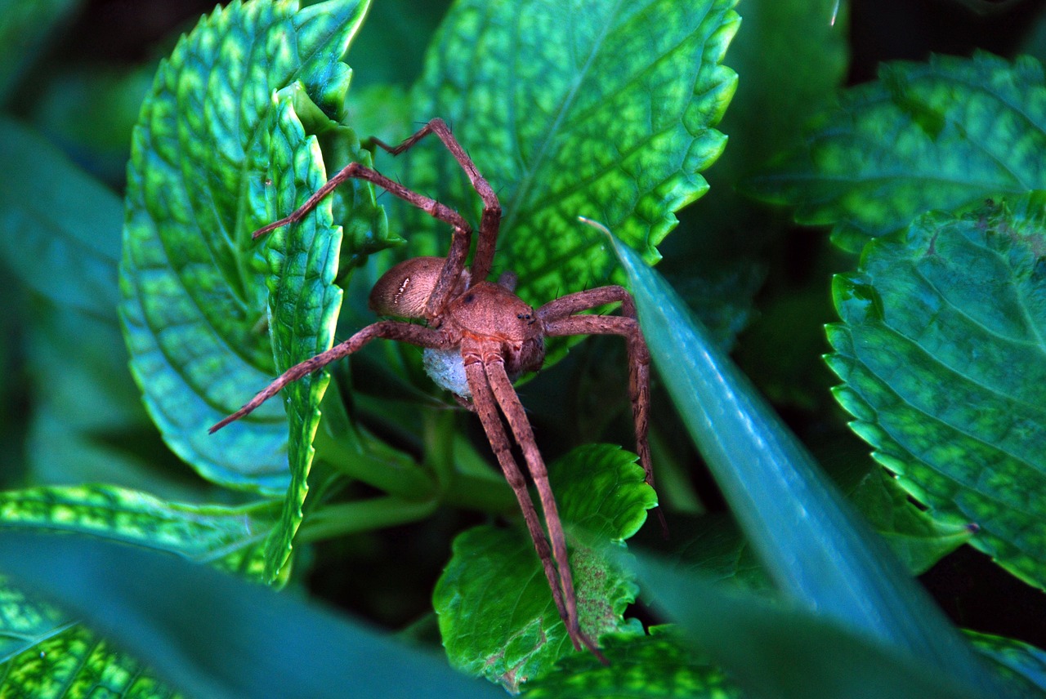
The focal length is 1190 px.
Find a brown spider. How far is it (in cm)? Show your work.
Location: (482, 345)
Endpoints: (373, 140), (604, 658)
Apparent size = √((604 - 373)² + (658 - 140)²) = 567 px
Physical size ≈ 7.2 cm
Depth = focal length · physical size / apparent size = 1190 · 7.2 / 567 = 15.1 cm
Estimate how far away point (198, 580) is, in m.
0.089
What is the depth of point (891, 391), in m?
0.124
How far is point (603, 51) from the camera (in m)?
0.142
